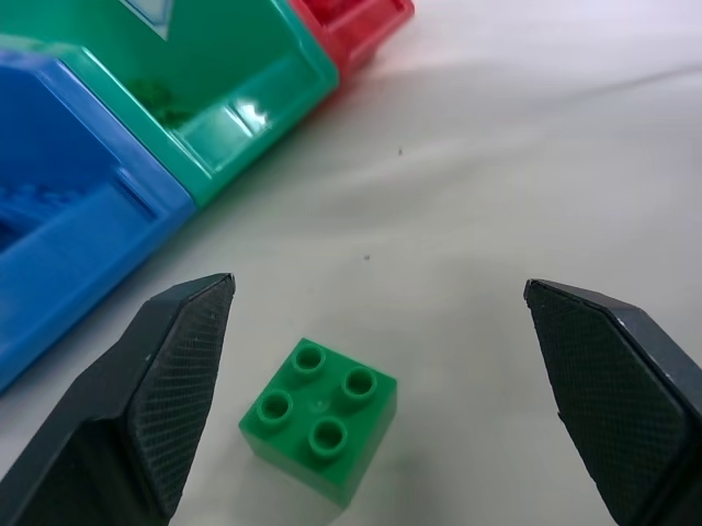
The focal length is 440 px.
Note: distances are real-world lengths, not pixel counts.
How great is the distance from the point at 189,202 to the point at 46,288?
0.057 m

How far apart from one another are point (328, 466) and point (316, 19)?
22.9 cm

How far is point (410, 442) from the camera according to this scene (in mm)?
124

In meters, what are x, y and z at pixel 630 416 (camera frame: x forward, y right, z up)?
(0.066, 0.043, -0.024)

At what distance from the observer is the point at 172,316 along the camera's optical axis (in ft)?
0.235

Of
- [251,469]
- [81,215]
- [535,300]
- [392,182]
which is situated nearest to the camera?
[535,300]

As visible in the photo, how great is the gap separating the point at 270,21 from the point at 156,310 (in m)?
0.215

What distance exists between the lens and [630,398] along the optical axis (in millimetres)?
66

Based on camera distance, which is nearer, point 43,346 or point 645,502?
point 645,502

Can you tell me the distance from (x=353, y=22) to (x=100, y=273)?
20.7 cm

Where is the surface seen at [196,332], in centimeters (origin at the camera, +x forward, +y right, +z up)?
(7.8, -2.8, -1.2)

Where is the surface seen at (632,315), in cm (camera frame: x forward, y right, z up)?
(7.3, 4.8, -0.9)

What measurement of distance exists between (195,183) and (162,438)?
0.412ft

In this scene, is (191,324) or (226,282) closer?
(191,324)

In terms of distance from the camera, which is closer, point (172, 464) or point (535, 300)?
point (172, 464)

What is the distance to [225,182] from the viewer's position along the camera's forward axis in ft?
0.610

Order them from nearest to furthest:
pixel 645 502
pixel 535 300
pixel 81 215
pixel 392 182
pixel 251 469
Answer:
1. pixel 645 502
2. pixel 535 300
3. pixel 251 469
4. pixel 81 215
5. pixel 392 182

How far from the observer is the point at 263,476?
122 mm

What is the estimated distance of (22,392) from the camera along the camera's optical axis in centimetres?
14.9

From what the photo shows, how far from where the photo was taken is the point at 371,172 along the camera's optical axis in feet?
0.721

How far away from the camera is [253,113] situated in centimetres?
20.1

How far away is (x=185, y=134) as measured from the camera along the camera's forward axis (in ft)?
0.572

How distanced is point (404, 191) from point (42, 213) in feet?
0.532
